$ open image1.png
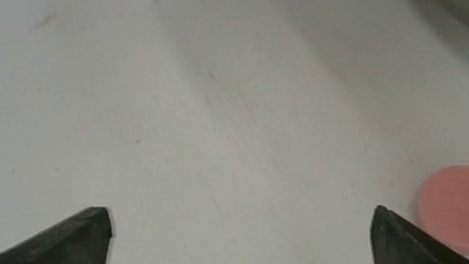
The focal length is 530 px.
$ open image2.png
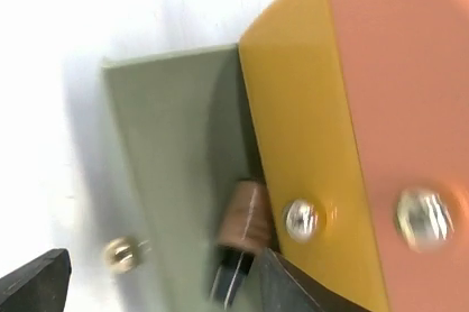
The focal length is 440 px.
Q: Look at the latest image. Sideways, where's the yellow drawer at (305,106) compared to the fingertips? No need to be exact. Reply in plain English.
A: Something like 7 cm right.
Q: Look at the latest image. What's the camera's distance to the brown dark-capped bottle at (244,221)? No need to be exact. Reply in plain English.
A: The depth is 28 cm.
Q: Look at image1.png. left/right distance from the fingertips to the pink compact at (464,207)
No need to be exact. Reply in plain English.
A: 13 cm right, more or less.
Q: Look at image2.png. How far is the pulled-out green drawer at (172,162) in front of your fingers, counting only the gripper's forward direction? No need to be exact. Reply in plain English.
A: It's 12 cm.
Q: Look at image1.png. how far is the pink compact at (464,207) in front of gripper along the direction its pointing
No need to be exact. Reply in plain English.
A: Roughly 10 cm.
